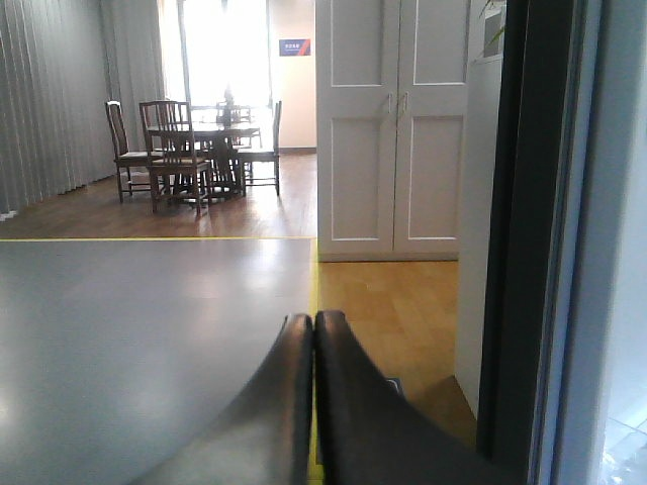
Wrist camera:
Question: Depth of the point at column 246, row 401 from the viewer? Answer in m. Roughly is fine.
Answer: 0.08 meters from the camera.

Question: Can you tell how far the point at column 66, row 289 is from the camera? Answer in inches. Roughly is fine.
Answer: 116 inches, roughly.

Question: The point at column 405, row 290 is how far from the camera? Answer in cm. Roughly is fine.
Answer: The point at column 405, row 290 sits about 278 centimeters away.

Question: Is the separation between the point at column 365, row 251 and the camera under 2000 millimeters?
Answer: Nope.

